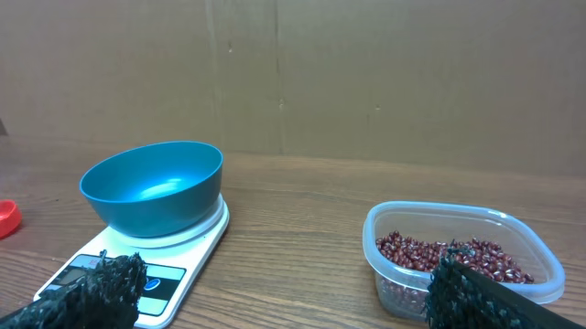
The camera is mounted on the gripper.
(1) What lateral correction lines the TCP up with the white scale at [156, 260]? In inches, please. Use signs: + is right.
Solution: -6
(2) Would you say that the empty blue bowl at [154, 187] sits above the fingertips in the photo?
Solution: Yes
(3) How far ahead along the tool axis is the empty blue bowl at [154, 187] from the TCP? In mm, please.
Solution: 309
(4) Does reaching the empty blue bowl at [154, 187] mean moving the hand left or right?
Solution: left
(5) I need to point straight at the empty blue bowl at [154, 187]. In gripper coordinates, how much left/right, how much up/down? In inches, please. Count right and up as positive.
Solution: -8, -6
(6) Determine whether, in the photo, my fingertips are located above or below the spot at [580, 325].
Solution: Above
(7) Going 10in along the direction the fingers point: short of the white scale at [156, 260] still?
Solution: No
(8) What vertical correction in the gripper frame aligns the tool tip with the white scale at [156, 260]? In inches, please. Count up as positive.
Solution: -7
